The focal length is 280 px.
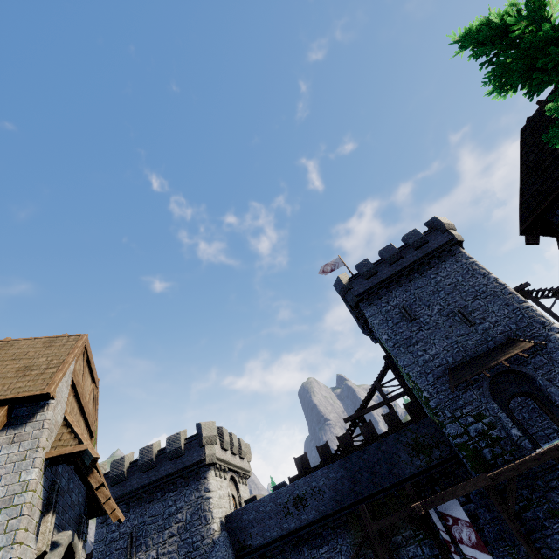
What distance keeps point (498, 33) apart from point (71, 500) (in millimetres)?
15494

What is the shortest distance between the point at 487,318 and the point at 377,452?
41.3 feet

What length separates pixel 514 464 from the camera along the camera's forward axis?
13.8 metres

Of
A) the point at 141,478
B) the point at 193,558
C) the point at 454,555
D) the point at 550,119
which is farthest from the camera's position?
the point at 141,478

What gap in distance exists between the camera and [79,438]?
6.33 meters

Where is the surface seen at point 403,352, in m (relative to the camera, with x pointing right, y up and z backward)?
(9.63, -5.64, -21.62)

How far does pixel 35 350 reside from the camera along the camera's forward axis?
8164 millimetres

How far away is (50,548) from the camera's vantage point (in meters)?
6.05

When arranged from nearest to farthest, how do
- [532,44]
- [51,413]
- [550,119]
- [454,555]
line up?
[532,44] < [51,413] < [550,119] < [454,555]

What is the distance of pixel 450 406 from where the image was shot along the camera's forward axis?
18.6 metres

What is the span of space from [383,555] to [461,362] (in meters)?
12.4

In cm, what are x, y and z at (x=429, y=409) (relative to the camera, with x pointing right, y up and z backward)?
(1035, -896, -1931)

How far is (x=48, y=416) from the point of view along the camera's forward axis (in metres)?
6.12

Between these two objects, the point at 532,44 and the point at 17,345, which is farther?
the point at 17,345

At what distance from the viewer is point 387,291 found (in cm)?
2489

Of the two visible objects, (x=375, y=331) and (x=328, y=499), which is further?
(x=375, y=331)

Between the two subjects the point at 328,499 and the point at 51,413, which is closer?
the point at 51,413

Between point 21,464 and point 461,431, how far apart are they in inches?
843

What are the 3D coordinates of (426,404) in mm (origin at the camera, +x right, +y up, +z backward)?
(10260, -8738, -19484)

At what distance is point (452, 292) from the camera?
73.1 feet

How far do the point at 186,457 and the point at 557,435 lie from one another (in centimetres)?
2909

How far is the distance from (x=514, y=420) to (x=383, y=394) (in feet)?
28.7

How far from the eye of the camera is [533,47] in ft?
15.2
